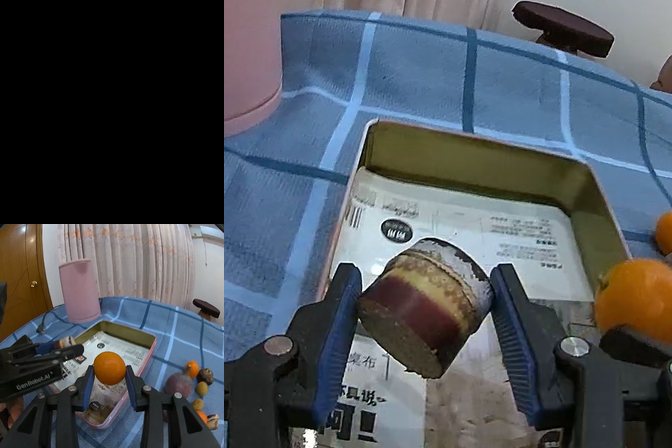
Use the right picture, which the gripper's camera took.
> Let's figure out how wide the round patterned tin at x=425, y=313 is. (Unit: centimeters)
3.1 cm
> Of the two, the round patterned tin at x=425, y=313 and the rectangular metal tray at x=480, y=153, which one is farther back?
the rectangular metal tray
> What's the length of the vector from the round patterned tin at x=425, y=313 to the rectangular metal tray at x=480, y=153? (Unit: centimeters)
16.2 cm
